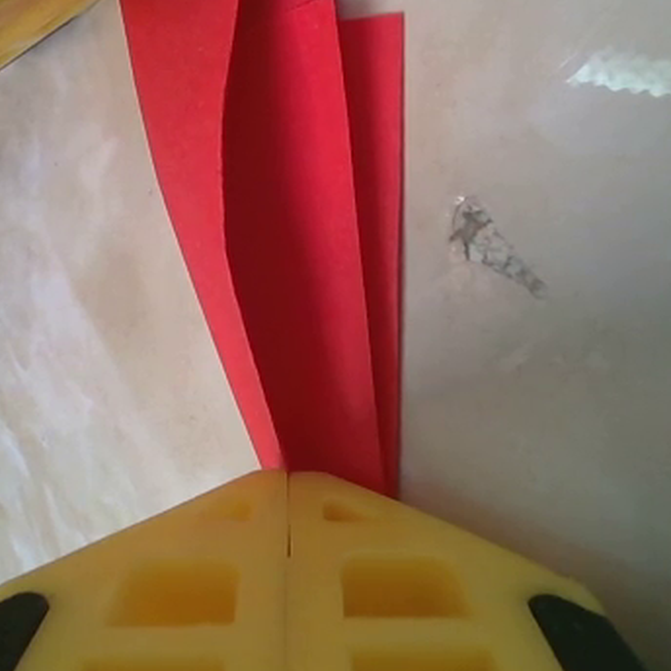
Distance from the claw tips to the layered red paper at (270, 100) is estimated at 2.0 inches.
